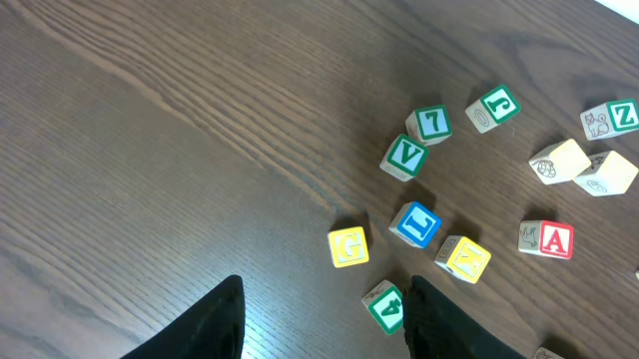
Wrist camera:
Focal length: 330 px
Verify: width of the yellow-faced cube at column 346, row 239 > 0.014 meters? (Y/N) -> Y
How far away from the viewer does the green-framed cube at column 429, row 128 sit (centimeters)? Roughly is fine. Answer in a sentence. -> In camera coordinates, the green-framed cube at column 429, row 128 has a depth of 29 centimeters.
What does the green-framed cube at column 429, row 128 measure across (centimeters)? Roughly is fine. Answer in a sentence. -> The green-framed cube at column 429, row 128 measures 4 centimeters across.
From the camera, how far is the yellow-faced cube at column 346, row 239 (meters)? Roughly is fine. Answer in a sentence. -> From the viewpoint of this photo, the yellow-faced cube at column 346, row 239 is 0.28 meters away.
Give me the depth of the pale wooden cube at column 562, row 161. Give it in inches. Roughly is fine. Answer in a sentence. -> The pale wooden cube at column 562, row 161 has a depth from the camera of 12 inches.
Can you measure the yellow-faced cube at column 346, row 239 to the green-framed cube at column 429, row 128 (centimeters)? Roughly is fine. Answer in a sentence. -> The distance from the yellow-faced cube at column 346, row 239 to the green-framed cube at column 429, row 128 is 13 centimeters.
